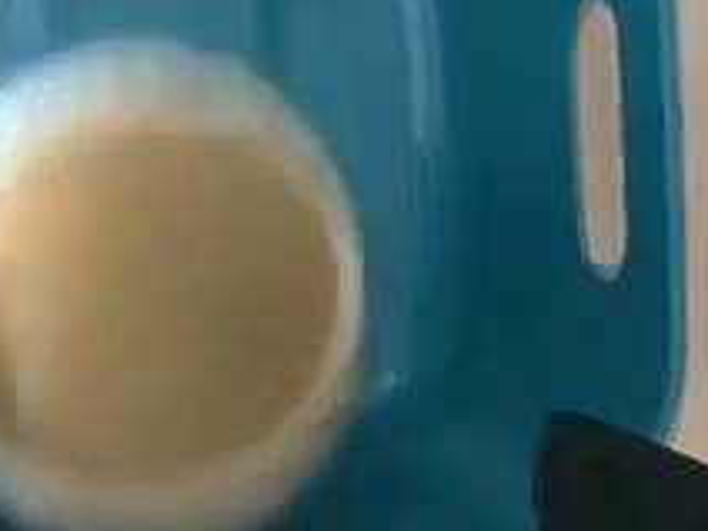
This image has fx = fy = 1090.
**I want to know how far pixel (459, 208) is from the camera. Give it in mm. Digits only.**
253

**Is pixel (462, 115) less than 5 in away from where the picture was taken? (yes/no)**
No

